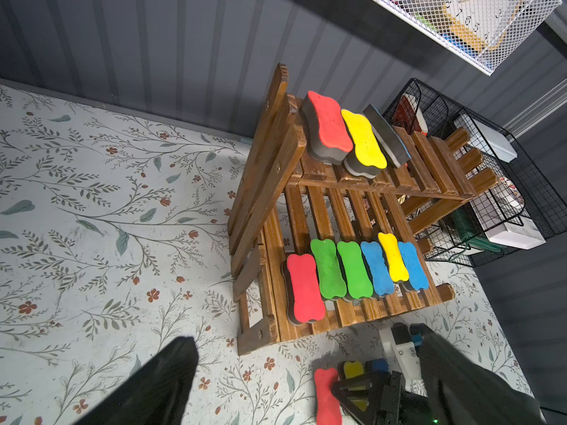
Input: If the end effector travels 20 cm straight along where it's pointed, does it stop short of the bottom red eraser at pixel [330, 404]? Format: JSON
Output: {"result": false}
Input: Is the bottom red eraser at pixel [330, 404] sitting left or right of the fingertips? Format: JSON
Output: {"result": "right"}
